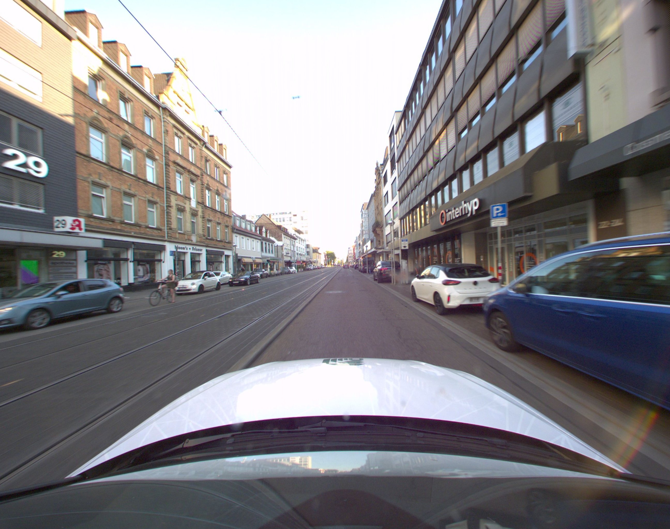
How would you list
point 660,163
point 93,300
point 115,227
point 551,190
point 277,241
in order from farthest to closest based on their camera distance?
point 277,241 → point 115,227 → point 93,300 → point 551,190 → point 660,163

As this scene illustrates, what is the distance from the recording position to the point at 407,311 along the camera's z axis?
7927 mm

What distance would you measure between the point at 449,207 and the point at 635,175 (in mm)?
6371

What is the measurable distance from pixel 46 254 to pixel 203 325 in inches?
579

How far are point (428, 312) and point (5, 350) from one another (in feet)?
32.1

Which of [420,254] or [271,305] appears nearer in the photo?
[271,305]

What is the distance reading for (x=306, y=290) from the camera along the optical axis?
48.7ft

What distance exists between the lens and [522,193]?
6.97 meters

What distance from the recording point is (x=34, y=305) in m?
7.36

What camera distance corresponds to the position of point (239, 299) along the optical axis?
458 inches

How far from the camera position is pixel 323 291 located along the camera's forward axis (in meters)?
14.4

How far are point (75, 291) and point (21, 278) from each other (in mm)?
7677

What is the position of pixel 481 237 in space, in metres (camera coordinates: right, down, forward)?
(8.09, -1.44, 14.35)

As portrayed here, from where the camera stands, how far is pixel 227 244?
34.9m

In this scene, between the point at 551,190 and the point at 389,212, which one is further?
the point at 389,212

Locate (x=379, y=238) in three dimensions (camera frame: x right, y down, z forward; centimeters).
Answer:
(784, -473, 4970)

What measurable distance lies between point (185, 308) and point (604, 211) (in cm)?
1358

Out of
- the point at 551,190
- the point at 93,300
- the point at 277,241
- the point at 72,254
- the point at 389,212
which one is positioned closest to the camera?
the point at 551,190

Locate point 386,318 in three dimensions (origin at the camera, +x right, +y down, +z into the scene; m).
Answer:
(1.30, 1.52, 6.90)

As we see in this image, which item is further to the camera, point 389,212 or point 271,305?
point 389,212

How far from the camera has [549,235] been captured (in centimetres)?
1015

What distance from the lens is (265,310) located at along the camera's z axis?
27.5 feet

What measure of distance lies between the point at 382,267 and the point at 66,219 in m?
19.1
